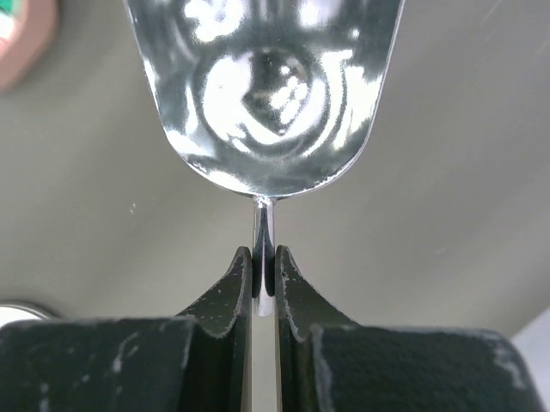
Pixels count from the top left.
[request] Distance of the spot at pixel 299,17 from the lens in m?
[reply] 0.092 metres.
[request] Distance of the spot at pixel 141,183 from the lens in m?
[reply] 0.250 metres.
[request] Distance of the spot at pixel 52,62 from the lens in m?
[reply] 0.221 metres.
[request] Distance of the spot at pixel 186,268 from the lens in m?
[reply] 0.272 metres.
